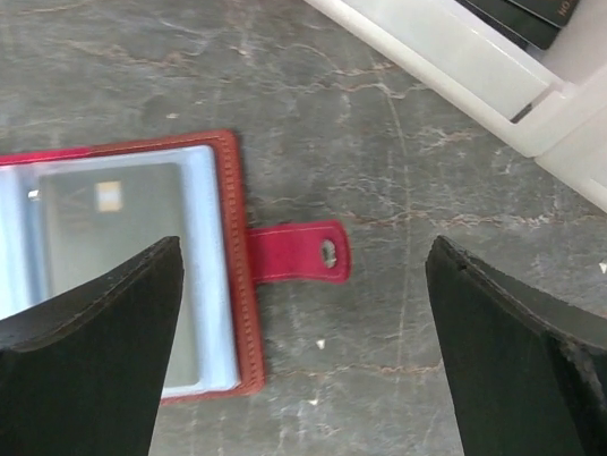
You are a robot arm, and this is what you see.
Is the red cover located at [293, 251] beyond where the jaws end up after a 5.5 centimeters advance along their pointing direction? Nope.
